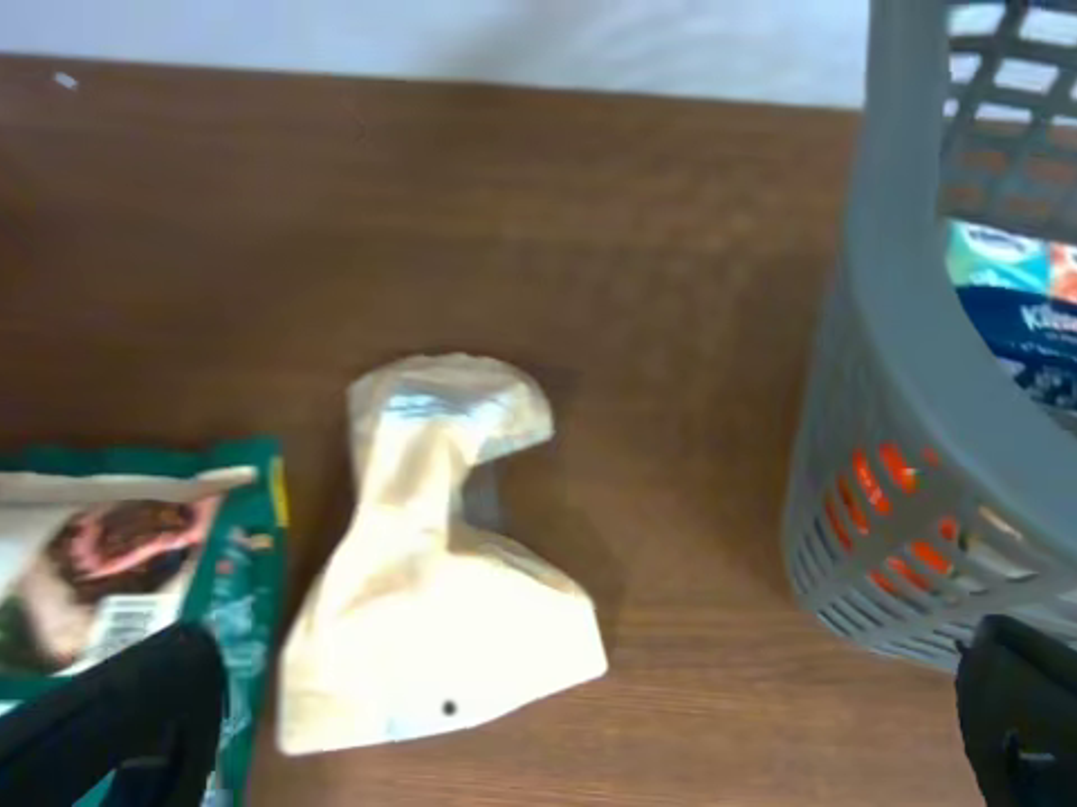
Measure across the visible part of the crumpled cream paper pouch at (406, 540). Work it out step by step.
Actual size: about 20.1 cm
Endpoints: (369, 373), (449, 732)
Apparent size = sqrt((449 - 369)^2 + (732 - 373)^2) = 368 px
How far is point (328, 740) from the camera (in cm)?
33.4
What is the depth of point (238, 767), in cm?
32.6
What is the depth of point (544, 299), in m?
0.469
